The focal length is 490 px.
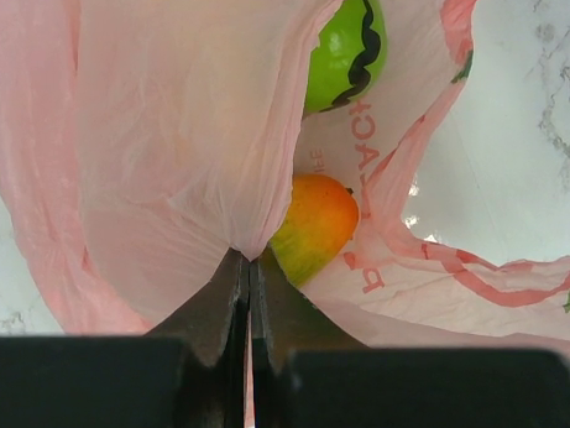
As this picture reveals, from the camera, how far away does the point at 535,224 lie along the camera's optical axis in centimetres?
34.7

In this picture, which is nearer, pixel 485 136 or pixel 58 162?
pixel 58 162

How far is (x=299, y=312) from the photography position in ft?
0.306

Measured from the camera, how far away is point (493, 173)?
1.127ft

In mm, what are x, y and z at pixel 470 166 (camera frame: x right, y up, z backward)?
(128, 33, -343)

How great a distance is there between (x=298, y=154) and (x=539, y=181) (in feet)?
0.554

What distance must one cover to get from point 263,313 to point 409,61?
265mm

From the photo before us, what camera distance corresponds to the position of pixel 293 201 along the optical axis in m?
0.289

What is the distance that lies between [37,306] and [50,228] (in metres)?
0.099

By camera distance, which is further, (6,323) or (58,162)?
(6,323)

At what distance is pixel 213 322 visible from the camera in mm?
87

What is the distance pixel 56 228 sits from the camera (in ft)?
0.907

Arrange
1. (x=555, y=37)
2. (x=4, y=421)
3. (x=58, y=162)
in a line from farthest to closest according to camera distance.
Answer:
1. (x=555, y=37)
2. (x=58, y=162)
3. (x=4, y=421)

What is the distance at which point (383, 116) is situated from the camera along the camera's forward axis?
1.050 ft

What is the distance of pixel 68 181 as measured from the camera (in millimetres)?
266

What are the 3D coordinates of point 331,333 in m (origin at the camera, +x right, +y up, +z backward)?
(0.008, -0.020, -0.084)

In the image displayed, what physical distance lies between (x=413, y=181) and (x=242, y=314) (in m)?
0.268

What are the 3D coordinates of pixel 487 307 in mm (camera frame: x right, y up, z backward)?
(124, -57, -306)

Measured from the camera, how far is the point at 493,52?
33.7cm

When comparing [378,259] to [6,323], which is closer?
[378,259]

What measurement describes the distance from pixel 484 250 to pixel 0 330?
0.353m

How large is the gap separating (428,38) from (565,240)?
0.559 feet

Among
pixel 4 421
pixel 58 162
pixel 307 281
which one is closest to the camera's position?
pixel 4 421
